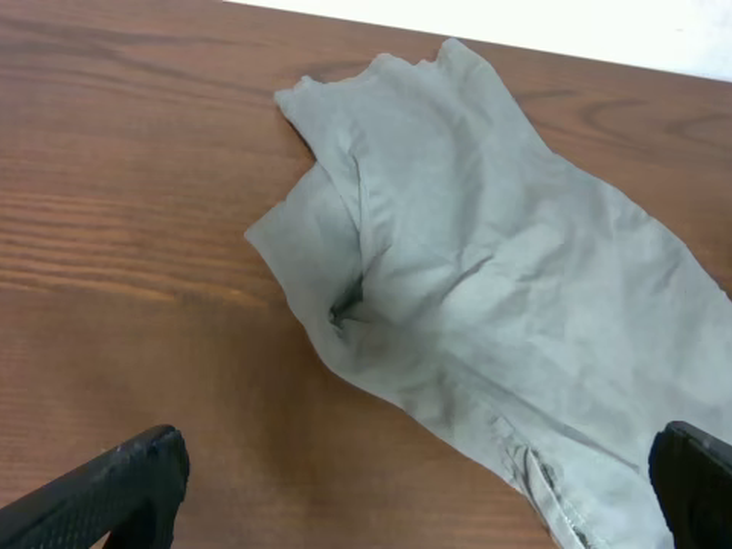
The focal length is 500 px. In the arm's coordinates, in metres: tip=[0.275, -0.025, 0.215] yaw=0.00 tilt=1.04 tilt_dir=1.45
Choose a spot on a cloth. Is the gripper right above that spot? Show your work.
Cloth: pixel (504, 302)
Where the gripper would land: (337, 541)
Error right in the image: about 0.108 m
Error up in the image: about 0.163 m
Image right, in the arm's axes = (cos(yaw), sin(yaw)) = (cos(0.00), sin(0.00)) = (1.000, 0.000)
Image up, in the arm's axes = (-sin(yaw), cos(yaw)) = (0.000, 1.000)
Move = error right * image right + error up * image up = 0.108 * (1.000, 0.000) + 0.163 * (0.000, 1.000) = (0.108, 0.163) m
Target = tip + move = (0.275, -0.025) + (0.108, 0.163) = (0.383, 0.138) m
Length of the move = sqrt(0.108^2 + 0.163^2) = 0.196 m
Lined up (within 0.02 m)? 0.196 >= 0.02, so no
